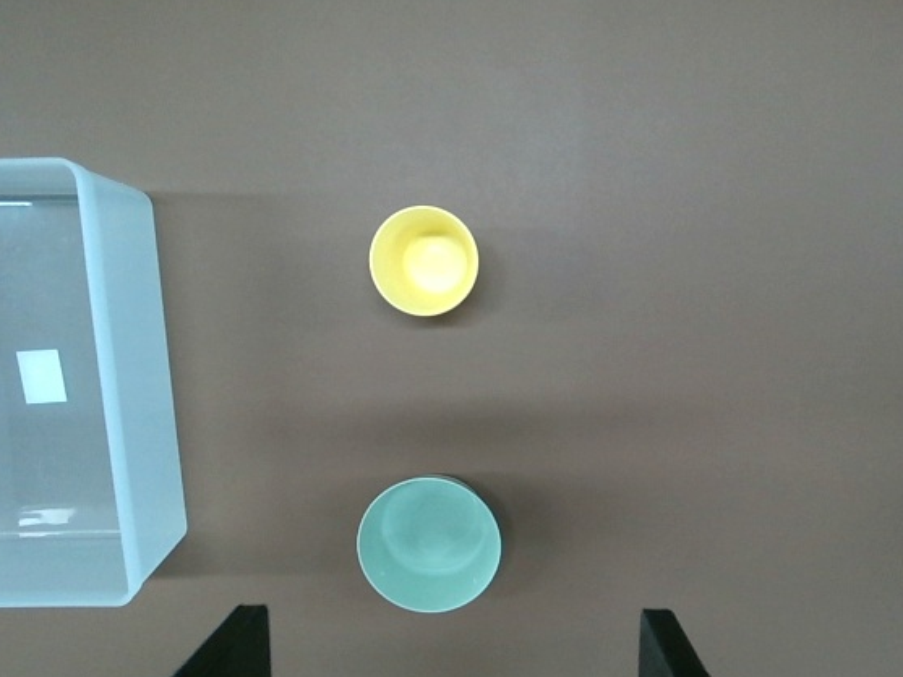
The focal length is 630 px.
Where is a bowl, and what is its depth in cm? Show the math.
Position in the image: (430, 535)
Opposite edges: (357, 544), (500, 544)
Size in the image = 500 − 357 = 143 px
True size ≈ 12.0 cm
Distance = focal length × true size / size in the image = 630 × 12.0 / 143 = 52.9 cm
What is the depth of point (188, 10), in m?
0.48
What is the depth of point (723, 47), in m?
0.49
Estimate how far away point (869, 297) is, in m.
0.53
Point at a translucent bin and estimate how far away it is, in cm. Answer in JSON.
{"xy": [80, 512], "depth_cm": 56.1}
